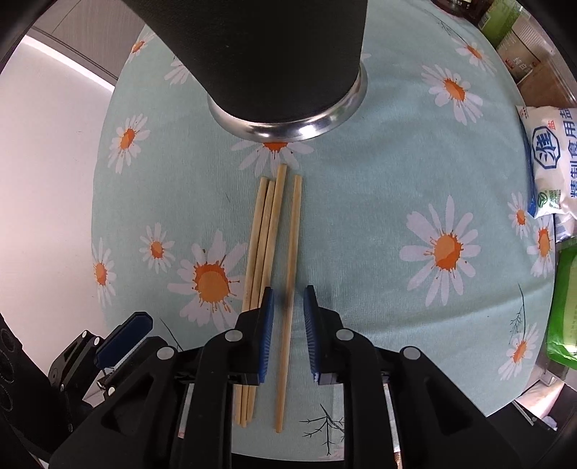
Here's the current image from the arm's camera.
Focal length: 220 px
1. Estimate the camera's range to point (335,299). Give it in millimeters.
about 127 millimeters
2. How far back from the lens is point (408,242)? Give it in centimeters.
about 12.0 centimeters
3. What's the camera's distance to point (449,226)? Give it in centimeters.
about 11.5 centimeters
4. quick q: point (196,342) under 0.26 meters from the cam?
yes
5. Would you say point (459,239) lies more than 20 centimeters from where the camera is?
no
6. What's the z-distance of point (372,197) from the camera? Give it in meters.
about 0.123 meters
